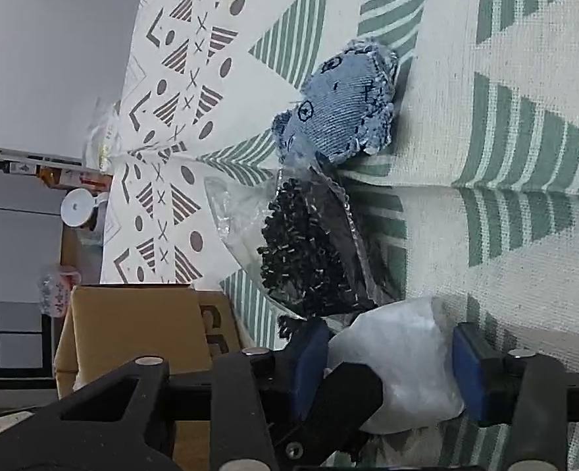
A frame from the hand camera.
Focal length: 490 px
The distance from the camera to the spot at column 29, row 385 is 276.7 cm.
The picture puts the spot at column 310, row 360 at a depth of 12.0 cm.
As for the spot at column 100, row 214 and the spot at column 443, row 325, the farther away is the spot at column 100, row 214.
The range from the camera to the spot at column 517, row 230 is 13.3 cm.
